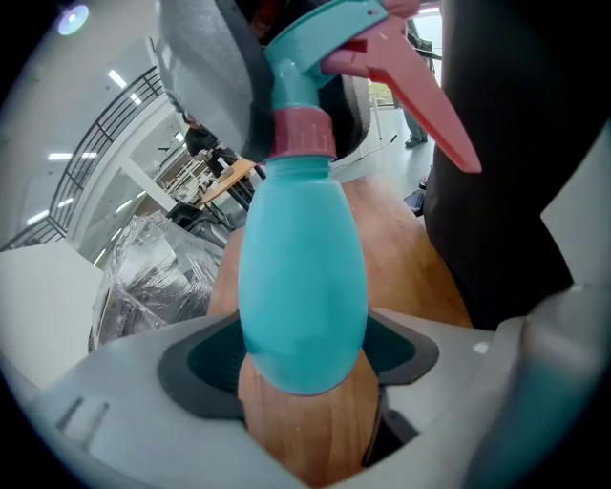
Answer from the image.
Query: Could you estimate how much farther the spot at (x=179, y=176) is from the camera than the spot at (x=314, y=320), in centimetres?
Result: 246.4
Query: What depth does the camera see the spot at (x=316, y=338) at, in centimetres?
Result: 5.2
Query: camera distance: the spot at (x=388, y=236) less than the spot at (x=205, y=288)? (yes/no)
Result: yes
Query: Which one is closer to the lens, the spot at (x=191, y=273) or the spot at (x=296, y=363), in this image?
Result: spot at (x=296, y=363)
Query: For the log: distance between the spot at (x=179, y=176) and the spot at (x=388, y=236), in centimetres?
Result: 407.5
